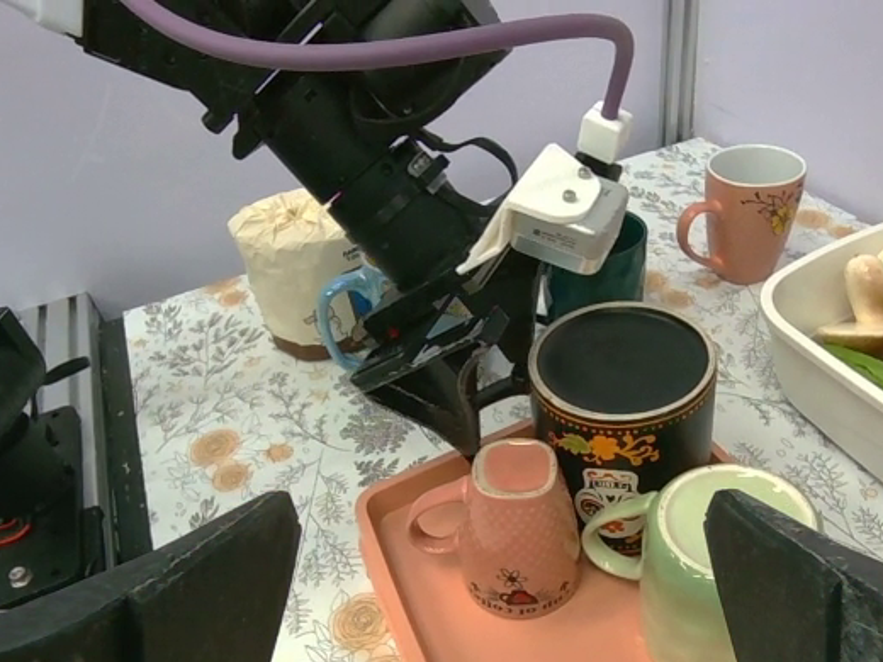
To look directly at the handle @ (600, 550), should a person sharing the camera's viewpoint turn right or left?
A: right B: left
A: right
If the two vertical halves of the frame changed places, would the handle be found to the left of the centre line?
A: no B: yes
B: yes
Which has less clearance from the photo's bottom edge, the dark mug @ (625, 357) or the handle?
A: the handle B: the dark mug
A: the handle
